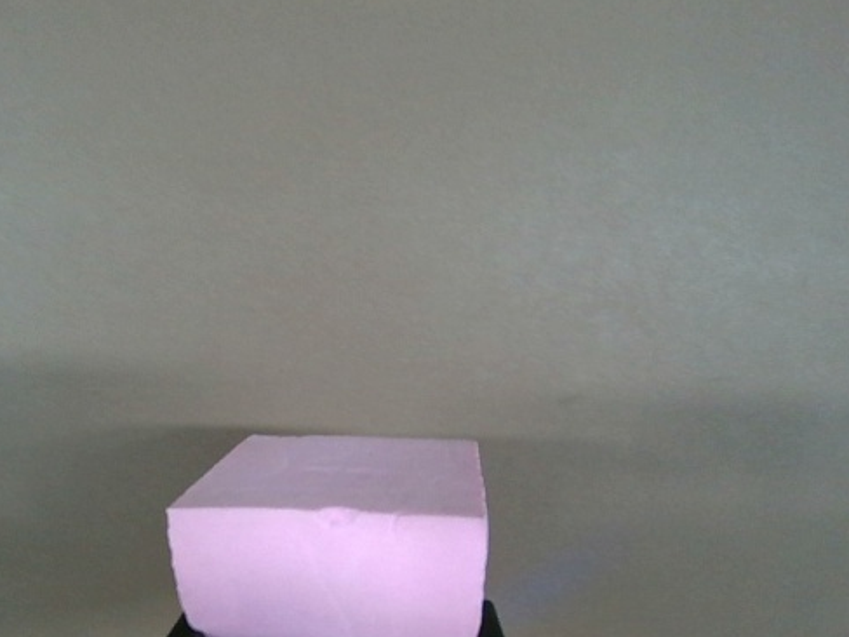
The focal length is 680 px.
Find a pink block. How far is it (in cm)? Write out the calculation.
Location: (315, 542)
Endpoints: (171, 544), (486, 544)
Size in the image = 486 - 171 = 315 px
Actual size ~ 6.1 cm
Depth = focal length * actual size / size in the image = 680 * 6.1 / 315 = 13.2 cm
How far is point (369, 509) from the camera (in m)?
0.13
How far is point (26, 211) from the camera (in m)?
0.25
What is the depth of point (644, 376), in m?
0.28
